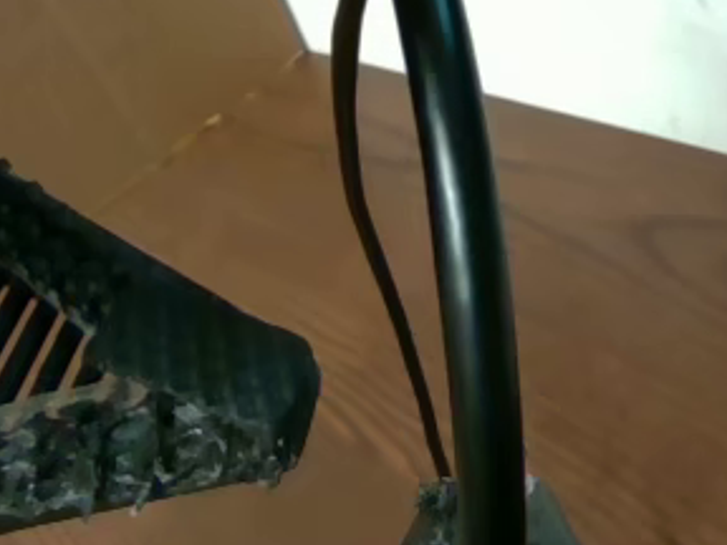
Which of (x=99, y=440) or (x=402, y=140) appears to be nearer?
(x=99, y=440)

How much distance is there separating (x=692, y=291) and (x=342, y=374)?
0.256 m

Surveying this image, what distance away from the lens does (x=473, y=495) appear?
0.229 feet

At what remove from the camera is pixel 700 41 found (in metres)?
0.559

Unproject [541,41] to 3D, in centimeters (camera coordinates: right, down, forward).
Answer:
(15.3, -19.7, 68.3)

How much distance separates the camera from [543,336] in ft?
1.831

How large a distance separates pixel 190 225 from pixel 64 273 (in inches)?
28.02

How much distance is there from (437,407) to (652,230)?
0.207m

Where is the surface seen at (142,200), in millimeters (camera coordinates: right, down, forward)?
(-222, -74, 875)

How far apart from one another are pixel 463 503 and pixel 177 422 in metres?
0.040

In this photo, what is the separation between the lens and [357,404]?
0.580 metres

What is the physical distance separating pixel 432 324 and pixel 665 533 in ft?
0.762

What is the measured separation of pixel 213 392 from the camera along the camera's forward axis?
98mm

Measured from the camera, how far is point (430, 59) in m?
0.068

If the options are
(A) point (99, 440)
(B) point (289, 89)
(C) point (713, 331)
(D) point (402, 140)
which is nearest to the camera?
(A) point (99, 440)

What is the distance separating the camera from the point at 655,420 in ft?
1.583

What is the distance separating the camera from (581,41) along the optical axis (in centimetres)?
64.7

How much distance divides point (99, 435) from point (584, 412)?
449mm

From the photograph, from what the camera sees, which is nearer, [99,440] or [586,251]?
[99,440]

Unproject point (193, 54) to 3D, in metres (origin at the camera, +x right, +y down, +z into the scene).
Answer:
(-0.176, -0.232, 0.894)

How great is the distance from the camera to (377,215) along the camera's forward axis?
2.366 feet

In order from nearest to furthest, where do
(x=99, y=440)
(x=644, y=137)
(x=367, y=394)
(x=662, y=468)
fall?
(x=99, y=440)
(x=662, y=468)
(x=367, y=394)
(x=644, y=137)
